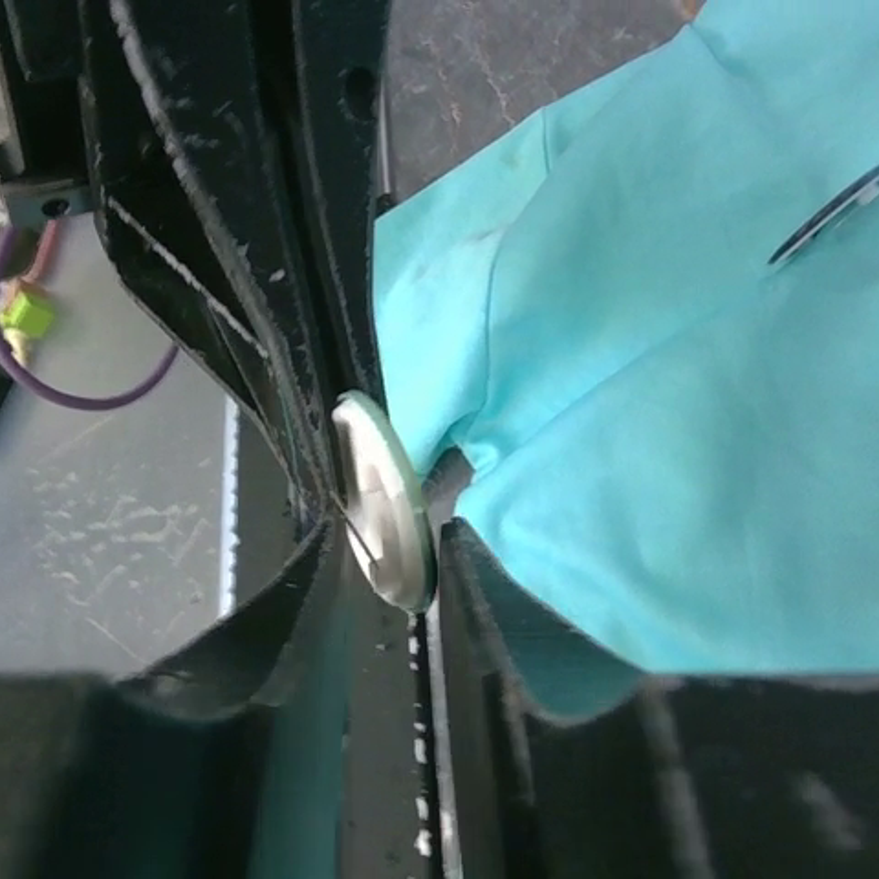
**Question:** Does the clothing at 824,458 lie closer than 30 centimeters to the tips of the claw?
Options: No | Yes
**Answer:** Yes

